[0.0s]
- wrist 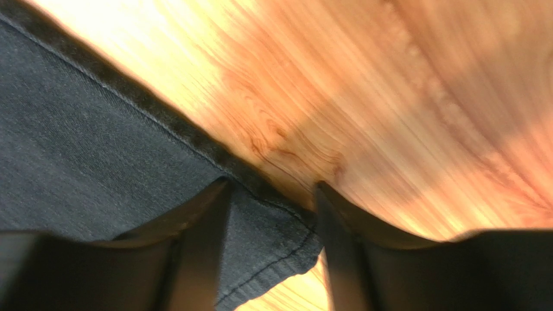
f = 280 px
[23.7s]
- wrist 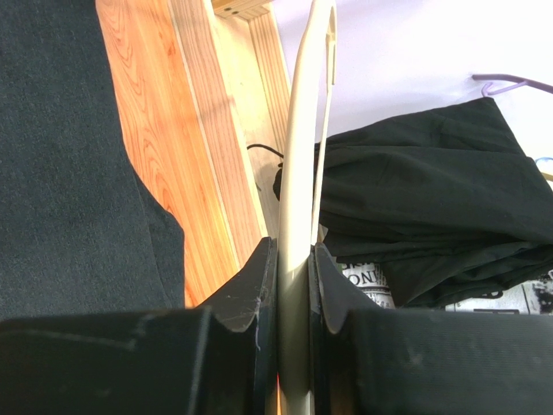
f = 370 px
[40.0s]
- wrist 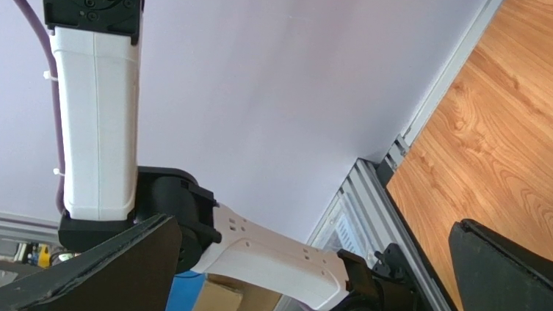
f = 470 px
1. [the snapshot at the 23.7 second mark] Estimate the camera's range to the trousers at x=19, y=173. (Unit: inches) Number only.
9.9
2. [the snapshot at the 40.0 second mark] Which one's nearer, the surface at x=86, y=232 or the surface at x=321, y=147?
surface at x=86, y=232
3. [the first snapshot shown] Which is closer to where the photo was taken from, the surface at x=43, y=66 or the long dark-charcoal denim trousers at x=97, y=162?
surface at x=43, y=66
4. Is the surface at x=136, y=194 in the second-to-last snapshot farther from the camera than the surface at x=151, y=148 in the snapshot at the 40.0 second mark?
nope
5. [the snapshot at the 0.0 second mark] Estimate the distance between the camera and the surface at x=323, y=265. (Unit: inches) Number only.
7.0
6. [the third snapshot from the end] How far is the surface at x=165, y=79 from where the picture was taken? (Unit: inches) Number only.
5.1
